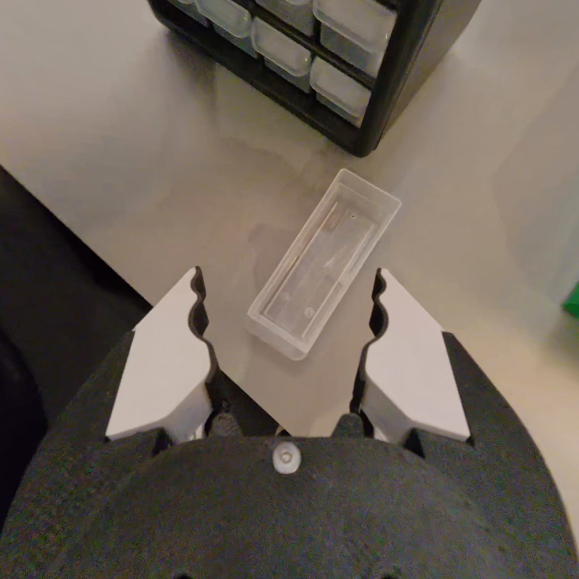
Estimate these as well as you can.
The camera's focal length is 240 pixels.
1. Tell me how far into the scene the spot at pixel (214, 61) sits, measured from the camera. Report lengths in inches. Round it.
10 in
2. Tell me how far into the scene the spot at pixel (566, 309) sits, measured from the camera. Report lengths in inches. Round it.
8 in
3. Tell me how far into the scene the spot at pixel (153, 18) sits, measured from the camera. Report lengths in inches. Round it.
10 in
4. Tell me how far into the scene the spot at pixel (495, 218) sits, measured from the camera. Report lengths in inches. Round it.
9 in
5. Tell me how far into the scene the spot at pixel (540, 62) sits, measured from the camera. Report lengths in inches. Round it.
9 in
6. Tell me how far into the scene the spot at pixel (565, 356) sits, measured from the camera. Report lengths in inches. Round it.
8 in
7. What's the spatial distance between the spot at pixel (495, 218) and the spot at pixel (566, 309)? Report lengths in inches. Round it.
4 in
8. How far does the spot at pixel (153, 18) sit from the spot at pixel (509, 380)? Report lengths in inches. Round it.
20 in
